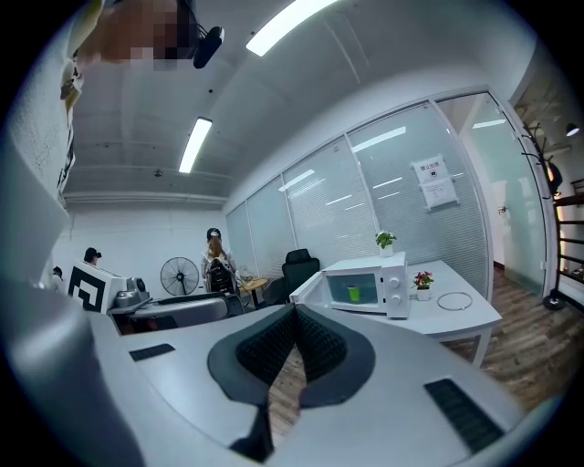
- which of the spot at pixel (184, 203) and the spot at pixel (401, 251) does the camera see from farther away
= spot at pixel (184, 203)
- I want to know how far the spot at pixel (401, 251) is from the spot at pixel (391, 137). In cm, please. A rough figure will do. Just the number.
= 123
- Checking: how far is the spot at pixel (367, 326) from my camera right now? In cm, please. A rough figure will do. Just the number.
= 7
